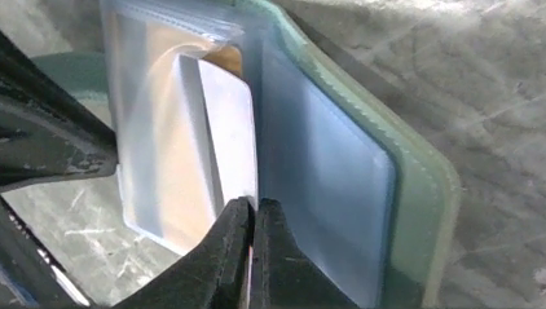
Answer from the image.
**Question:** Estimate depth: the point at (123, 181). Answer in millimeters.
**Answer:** 207

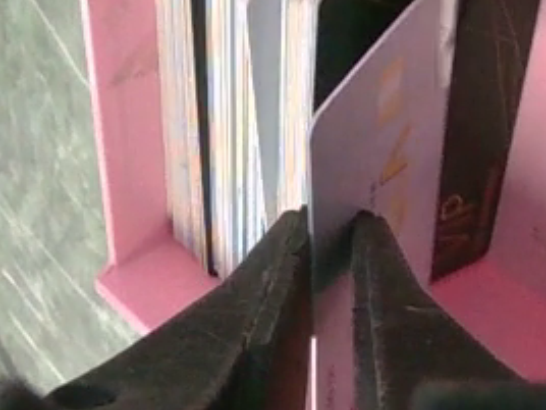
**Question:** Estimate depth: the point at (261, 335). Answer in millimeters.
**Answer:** 93

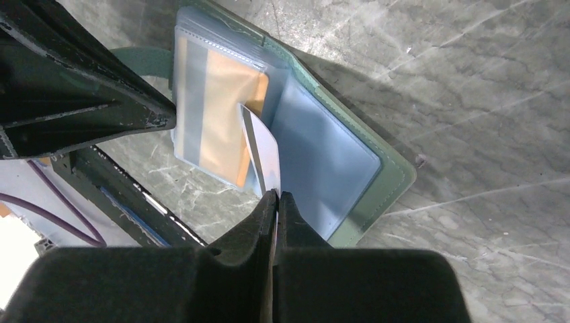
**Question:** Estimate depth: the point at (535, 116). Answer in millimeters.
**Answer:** 114

